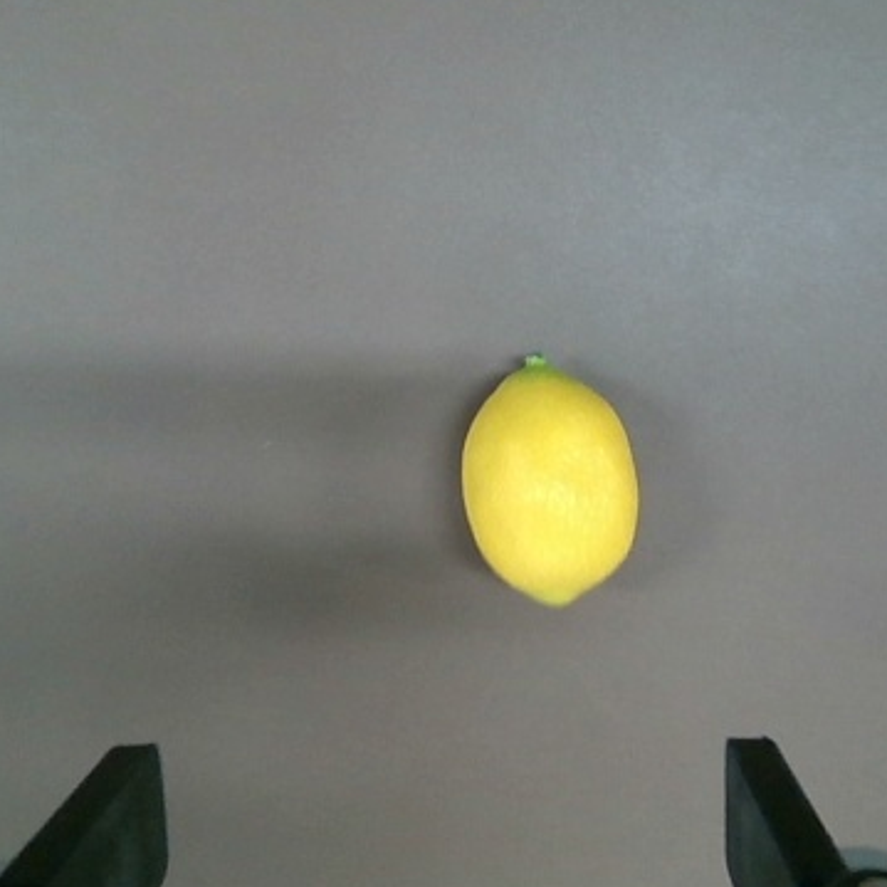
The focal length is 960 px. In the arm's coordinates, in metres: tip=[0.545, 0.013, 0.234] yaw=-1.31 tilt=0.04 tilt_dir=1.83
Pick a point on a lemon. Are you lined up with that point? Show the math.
Lemon: pixel (549, 490)
Spot straight below the gripper: (497, 509)
Offset right in the image ≈ 0.019 m
Offset up in the image ≈ 0.008 m
Image right, in the arm's axes = (cos(yaw), sin(yaw)) = (cos(-1.31), sin(-1.31)) = (0.258, -0.966)
Image up, in the arm's axes = (-sin(yaw), cos(yaw)) = (0.966, 0.258)
Move = offset right * image right + offset up * image up = 0.019 * (0.258, -0.966) + 0.008 * (0.966, 0.258) = (0.013, -0.016) m
Target = tip + move = (0.545, 0.013) + (0.013, -0.016) = (0.558, -0.003) m
Length of the move = sqrt(0.013^2 + (-0.016)^2) = 0.021 m
Lined up (within 0.02 m)? 0.021 >= 0.02, so no
